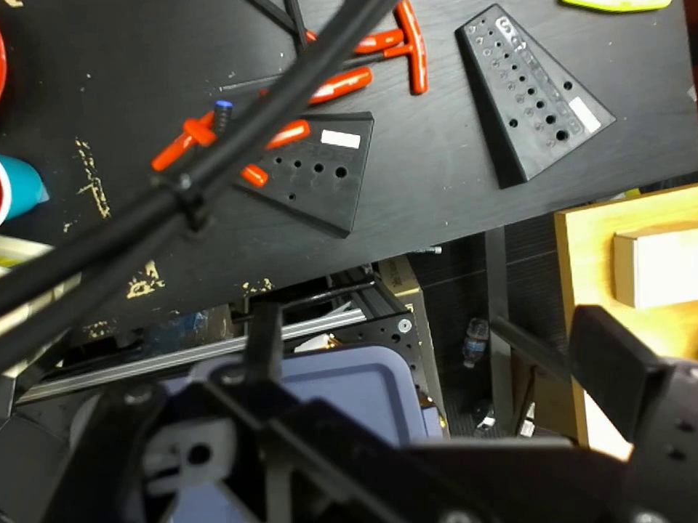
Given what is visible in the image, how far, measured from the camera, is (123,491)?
81 millimetres

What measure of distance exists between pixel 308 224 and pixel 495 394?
1.01 meters

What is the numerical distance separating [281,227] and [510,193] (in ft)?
0.96

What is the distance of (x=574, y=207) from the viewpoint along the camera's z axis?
70.0 centimetres

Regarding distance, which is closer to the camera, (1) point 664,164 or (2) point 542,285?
(1) point 664,164

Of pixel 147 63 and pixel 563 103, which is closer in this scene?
pixel 147 63

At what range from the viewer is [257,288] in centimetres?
65.4

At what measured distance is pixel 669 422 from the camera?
9.6 centimetres

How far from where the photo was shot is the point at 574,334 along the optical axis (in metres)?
0.16

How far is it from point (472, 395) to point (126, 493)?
1578mm

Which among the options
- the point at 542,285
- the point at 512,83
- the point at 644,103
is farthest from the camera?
the point at 542,285

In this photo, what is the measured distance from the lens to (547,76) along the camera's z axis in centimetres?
63.3

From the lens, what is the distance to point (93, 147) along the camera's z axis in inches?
23.48

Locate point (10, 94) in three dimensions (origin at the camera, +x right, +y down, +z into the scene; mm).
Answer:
(-376, -185, 575)

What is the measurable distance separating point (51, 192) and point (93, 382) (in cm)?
22.3

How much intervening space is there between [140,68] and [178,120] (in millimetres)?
69

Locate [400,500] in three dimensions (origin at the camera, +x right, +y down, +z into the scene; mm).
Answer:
(7, 33, 73)

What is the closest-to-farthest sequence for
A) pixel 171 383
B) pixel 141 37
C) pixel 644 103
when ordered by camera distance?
pixel 171 383
pixel 141 37
pixel 644 103

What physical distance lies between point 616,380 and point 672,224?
0.64 m

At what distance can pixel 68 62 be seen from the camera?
0.58 metres

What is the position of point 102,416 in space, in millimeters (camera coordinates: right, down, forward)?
(-47, 29, 98)

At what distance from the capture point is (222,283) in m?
0.65

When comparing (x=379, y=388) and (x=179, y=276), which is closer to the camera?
(x=379, y=388)
